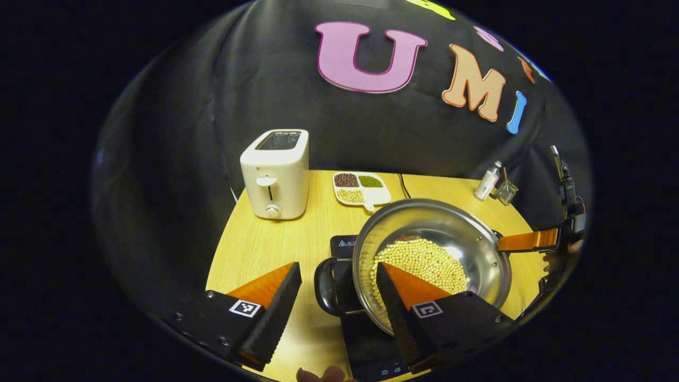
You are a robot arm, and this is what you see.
Q1. What distance is there between point (394, 157) and point (411, 298) (cm)? No need to be exact. Write numbers in words.
A1. fifty-two centimetres

Q2. how far between point (247, 183) and point (219, 214)
Give it in cm. No need to be exact. Write numbers in words.
A2. thirty-nine centimetres

Q3. What's the z-distance of point (247, 183) from the camera (cm)? No need to be exact. Write numbers in words.
A3. thirty centimetres

Q4. What's the camera's distance to point (219, 214) (cm)? No need to be exact. Write numbers in words.
A4. fifty-three centimetres

Q5. How far does the camera sit from point (438, 86) (cm)? No need to be exact. Write numbers in words.
A5. thirty-four centimetres

Q6. Taking point (308, 300) as the reference, how far behind it is point (394, 157) in depth (cm)? No need to be exact. Write numbers in words.
A6. thirty centimetres

Q7. Which is at less depth: point (411, 298) or point (261, 84)?
A7. point (411, 298)

